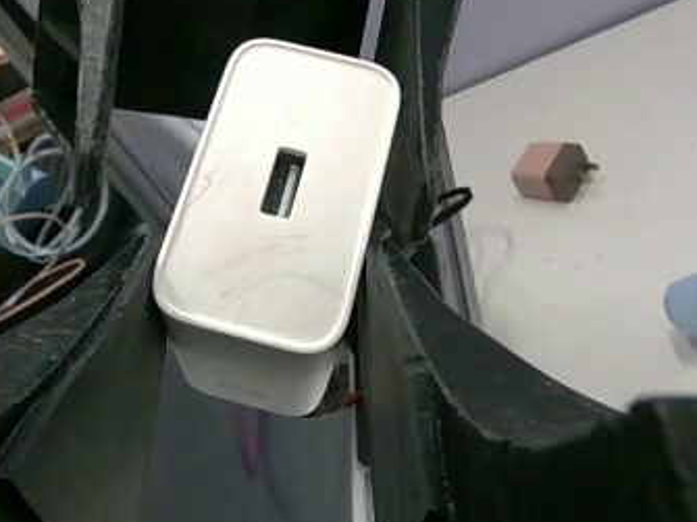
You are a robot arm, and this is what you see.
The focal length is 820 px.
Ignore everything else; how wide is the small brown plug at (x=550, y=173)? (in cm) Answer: around 5.6 cm
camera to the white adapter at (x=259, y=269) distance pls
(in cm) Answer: around 13.1 cm
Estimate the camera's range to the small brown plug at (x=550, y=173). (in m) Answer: around 0.615 m
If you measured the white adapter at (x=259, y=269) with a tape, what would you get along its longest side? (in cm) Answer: around 6.3 cm
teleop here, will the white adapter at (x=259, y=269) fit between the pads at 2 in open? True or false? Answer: true
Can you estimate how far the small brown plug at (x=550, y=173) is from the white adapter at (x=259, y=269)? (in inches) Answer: around 20.6 in
